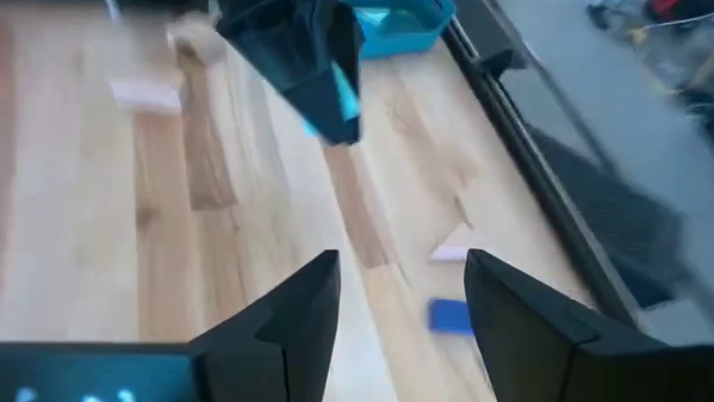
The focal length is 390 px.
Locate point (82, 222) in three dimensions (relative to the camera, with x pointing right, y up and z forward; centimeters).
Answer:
(-22.6, -1.8, 31.9)

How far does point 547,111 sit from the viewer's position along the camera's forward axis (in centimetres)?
192.3

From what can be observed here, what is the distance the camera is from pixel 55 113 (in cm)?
37.0

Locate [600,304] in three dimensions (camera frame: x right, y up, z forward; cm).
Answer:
(24.3, -10.4, 37.7)

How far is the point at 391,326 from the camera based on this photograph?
0.325 metres

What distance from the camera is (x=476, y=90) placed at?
1.695 feet

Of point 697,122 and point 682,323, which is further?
point 697,122

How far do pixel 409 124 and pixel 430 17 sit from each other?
198mm

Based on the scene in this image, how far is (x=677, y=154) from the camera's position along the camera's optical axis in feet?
6.496

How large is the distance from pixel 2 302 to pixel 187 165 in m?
0.168

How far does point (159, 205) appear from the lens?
1.120 feet

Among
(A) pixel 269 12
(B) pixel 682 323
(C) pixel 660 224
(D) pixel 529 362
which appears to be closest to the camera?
(D) pixel 529 362

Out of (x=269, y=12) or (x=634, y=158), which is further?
(x=634, y=158)

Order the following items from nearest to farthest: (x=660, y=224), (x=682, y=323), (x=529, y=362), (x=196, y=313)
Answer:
(x=529, y=362), (x=196, y=313), (x=660, y=224), (x=682, y=323)

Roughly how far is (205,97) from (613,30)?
3.020 meters

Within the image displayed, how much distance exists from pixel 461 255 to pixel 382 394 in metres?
0.145

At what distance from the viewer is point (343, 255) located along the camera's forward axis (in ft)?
1.152

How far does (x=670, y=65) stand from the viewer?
235.1 cm

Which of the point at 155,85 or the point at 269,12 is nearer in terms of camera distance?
the point at 269,12

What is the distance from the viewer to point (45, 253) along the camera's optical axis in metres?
0.301

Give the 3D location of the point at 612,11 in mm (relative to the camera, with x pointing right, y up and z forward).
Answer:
(1755, 1303, 2586)

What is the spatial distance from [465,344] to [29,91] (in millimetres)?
475

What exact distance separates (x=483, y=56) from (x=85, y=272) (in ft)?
1.681
